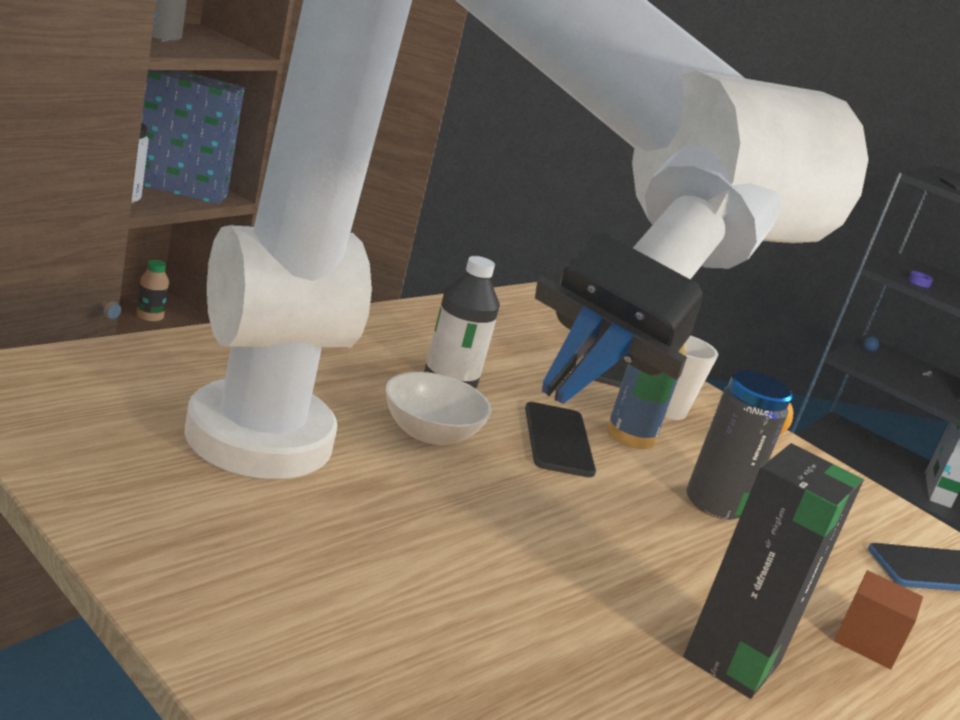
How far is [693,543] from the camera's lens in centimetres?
112.9

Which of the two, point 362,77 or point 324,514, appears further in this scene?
point 324,514

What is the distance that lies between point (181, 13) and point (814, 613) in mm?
1322

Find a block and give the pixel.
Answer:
(879, 619)

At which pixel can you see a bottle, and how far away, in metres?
[465, 324], 1.266 metres

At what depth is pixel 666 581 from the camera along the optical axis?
1055mm

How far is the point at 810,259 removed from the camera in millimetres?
3700

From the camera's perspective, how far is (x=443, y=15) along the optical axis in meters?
1.814

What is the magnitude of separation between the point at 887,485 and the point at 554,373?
2395mm

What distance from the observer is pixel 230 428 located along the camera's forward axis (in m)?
1.041

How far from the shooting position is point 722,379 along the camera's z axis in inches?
152.28

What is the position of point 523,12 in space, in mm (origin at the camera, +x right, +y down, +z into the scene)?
(31, -244, 790)

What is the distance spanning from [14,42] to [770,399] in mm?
1070

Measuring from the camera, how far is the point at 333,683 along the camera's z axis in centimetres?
82.5

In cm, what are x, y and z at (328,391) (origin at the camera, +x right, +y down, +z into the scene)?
(-16.6, 3.4, 122.7)

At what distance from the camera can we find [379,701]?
820 millimetres

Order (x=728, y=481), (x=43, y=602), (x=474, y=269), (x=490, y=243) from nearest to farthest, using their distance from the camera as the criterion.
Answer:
(x=728, y=481), (x=474, y=269), (x=43, y=602), (x=490, y=243)

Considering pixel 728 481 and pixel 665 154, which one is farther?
pixel 728 481

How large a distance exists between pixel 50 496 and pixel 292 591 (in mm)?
223
